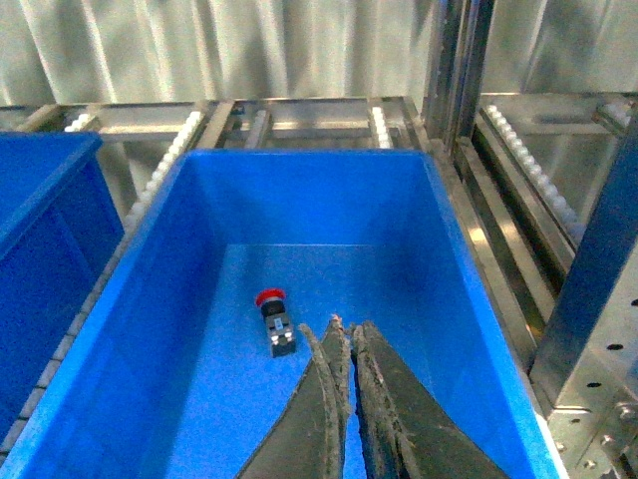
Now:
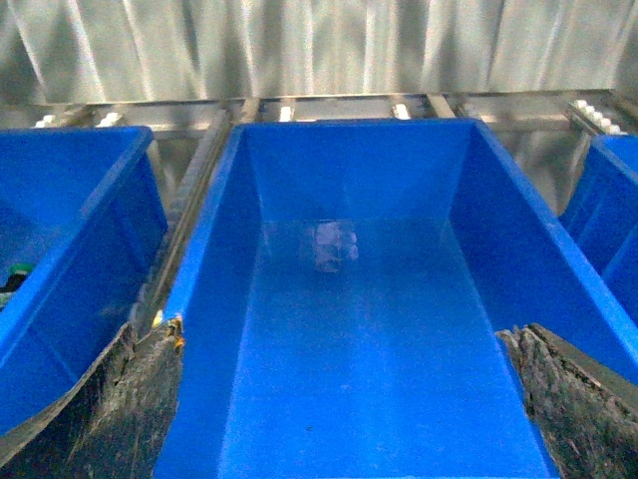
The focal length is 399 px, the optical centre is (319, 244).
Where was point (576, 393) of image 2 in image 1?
on the gripper
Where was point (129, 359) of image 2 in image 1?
on the gripper
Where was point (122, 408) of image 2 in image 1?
on the gripper
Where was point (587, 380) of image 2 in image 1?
on the gripper
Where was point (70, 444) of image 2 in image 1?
on the gripper
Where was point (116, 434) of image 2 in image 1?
on the gripper
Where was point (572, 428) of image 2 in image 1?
on the gripper
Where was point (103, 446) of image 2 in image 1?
on the gripper
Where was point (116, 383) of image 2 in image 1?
on the gripper
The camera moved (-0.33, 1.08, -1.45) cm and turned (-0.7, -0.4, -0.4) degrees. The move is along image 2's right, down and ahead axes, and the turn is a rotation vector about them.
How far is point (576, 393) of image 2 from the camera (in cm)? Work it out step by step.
Same point in image 1: it moves with the camera, so can't triangulate
Depth ~ 8.0 cm
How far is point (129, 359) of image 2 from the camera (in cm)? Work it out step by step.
Same point in image 1: it moves with the camera, so can't triangulate
Depth ~ 8.2 cm
